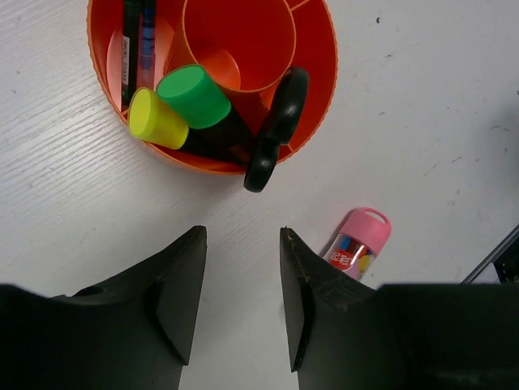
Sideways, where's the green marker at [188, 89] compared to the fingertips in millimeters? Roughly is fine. Should be 25 mm left.
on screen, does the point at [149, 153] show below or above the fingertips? The point at [149, 153] appears above the fingertips in the photo.
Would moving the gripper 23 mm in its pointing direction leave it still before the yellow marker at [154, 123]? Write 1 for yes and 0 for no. 1
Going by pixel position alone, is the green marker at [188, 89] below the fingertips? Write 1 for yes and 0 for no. 0.
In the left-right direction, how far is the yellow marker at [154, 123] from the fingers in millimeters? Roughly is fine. Just about 46 mm left.
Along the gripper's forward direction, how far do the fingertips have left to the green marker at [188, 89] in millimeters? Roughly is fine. The green marker at [188, 89]: 50 mm.
